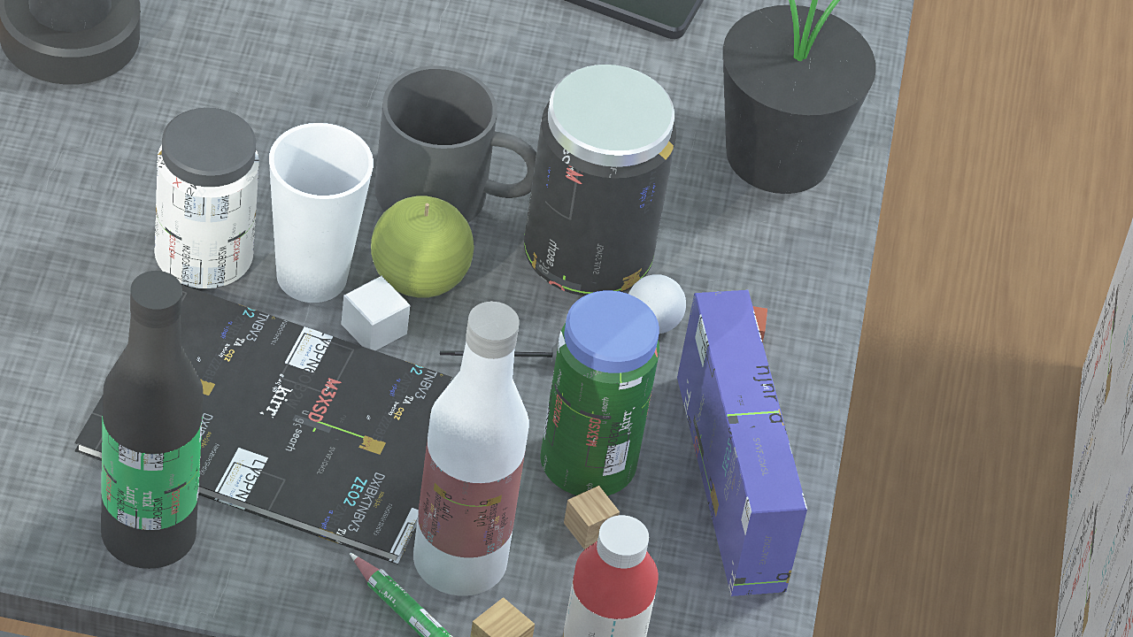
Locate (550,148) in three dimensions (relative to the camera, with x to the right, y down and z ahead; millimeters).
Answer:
(-11, -111, 2343)

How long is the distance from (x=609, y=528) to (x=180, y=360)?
275mm

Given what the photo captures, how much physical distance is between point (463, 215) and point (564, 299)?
93 mm

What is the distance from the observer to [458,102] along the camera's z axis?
2457 mm

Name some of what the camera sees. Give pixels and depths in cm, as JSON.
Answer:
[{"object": "cup", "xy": [317, 207], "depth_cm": 231.2}]

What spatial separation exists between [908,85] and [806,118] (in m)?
1.164

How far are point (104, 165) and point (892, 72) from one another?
577 mm

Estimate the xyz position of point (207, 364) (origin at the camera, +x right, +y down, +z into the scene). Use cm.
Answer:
(-23.5, 3.0, 234.0)

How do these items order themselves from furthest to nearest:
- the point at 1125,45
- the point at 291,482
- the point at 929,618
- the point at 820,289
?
the point at 1125,45 → the point at 929,618 → the point at 820,289 → the point at 291,482

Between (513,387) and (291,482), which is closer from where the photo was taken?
(513,387)

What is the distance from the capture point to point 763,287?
2.449 metres

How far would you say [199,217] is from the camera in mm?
2334

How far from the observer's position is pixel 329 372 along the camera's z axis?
234.7 cm

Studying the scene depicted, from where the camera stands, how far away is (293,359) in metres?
2.351

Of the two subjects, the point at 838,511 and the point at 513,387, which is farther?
the point at 838,511

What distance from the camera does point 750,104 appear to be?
96.07 inches

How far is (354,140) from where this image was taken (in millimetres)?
2345

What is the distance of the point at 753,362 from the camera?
2.289 meters
